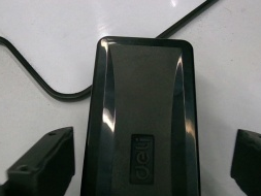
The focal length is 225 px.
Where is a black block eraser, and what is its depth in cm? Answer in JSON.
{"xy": [144, 103], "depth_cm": 10.1}
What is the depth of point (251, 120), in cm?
12.9
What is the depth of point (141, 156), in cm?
9.3
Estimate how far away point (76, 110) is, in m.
0.134
